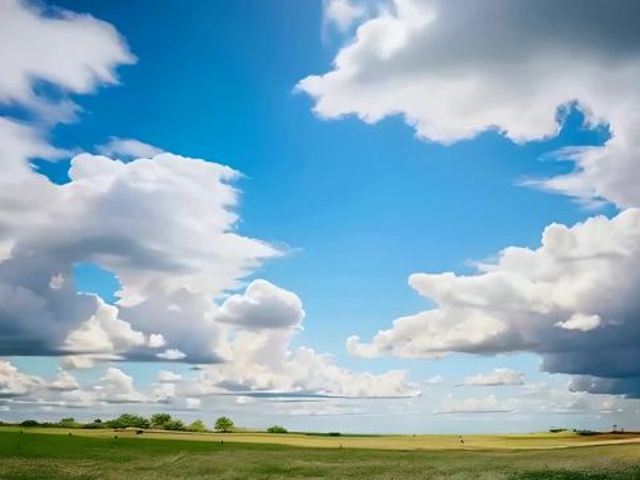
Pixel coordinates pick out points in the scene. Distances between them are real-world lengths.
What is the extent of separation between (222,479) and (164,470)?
11.9 m

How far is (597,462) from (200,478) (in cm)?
3892

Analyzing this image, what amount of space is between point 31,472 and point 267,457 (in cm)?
3036

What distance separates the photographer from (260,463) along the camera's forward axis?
227ft

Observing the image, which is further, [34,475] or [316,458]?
[316,458]

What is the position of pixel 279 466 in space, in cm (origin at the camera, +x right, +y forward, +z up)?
(-451, 6611, -2598)

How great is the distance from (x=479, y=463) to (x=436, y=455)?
600 inches

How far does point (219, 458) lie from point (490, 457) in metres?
35.1

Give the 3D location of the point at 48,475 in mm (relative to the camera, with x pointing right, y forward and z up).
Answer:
(-25821, 56727, -22759)

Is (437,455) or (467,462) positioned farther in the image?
(437,455)

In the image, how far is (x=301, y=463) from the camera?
225 feet

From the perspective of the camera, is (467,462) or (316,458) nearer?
(467,462)

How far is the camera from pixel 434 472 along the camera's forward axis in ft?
185

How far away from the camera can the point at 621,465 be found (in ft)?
171

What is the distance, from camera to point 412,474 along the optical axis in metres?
56.0

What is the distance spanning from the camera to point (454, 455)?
78.4 meters

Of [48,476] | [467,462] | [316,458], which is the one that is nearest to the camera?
[48,476]

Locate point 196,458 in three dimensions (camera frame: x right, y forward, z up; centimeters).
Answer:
(-1623, 7737, -2917)

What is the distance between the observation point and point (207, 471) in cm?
6217

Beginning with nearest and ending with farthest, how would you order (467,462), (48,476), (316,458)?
(48,476) < (467,462) < (316,458)

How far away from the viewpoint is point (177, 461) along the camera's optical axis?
247 ft

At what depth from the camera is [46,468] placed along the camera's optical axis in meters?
61.9

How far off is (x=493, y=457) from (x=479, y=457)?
72.0 inches
